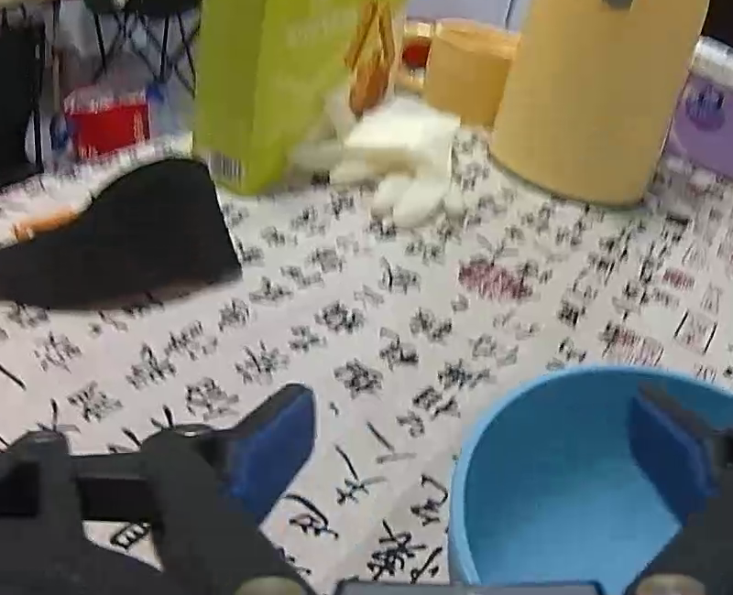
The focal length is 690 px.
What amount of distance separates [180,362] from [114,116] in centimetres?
173.2

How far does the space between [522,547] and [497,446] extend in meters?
0.050

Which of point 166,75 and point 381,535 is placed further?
point 166,75

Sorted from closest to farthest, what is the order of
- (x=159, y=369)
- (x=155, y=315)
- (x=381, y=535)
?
(x=381, y=535), (x=159, y=369), (x=155, y=315)

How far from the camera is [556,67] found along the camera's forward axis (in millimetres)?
493

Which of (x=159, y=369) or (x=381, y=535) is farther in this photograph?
(x=159, y=369)

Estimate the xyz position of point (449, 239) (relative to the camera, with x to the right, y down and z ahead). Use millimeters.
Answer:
(55, -39, 454)

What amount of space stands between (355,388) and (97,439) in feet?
0.401

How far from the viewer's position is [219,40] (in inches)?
15.68

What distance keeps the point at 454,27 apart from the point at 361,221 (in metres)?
0.306

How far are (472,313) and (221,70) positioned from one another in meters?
0.215

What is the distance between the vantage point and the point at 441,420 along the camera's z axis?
315mm

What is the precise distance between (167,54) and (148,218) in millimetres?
2579

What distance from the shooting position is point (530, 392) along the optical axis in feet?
0.739

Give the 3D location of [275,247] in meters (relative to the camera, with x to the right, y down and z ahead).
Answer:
(-0.055, -0.029, 0.409)

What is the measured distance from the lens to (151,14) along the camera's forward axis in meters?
2.214

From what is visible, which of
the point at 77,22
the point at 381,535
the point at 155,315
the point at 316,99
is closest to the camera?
the point at 381,535

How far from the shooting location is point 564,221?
0.507 meters

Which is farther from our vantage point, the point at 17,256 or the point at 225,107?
the point at 225,107

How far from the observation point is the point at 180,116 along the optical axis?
7.902 ft

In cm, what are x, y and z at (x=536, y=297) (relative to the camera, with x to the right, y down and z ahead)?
(10.4, 0.0, 41.3)

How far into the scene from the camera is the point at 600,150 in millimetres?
510

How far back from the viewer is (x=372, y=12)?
49.3cm
